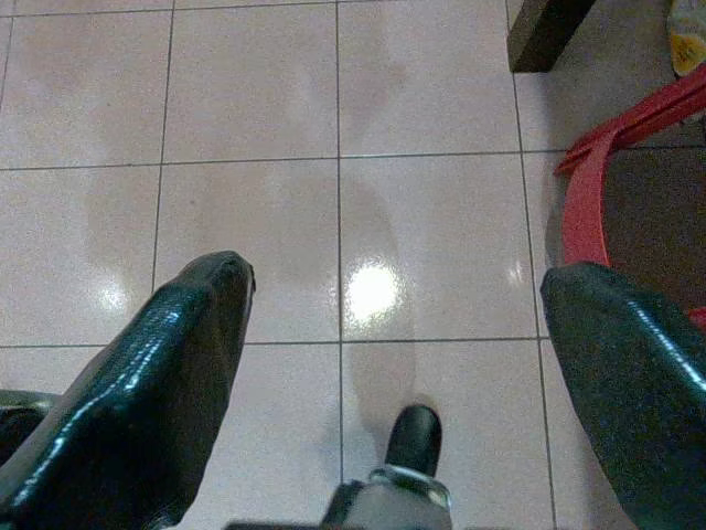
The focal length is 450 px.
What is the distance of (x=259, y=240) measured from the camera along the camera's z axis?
0.703 metres

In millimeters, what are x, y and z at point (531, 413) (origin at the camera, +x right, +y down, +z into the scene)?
(254, 220, 641)

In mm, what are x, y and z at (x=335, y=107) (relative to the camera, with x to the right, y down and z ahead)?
(-29, -251, 744)

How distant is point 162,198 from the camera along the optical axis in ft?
2.369

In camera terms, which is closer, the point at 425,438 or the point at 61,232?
the point at 425,438

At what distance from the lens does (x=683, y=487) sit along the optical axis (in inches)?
2.43

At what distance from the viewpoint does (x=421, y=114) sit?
28.98 inches

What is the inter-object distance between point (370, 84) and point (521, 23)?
0.245 metres

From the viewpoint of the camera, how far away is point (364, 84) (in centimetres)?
75.0

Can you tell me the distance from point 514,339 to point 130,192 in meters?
0.643

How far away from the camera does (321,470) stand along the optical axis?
2.079 ft

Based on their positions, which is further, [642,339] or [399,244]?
[399,244]

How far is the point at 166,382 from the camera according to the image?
2.44 inches

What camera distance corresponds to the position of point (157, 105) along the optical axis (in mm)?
755

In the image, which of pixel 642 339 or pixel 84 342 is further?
pixel 84 342

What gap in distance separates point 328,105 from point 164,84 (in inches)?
11.11

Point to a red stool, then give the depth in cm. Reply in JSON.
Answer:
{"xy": [601, 176], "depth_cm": 51.3}

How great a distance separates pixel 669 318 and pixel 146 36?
2.994ft
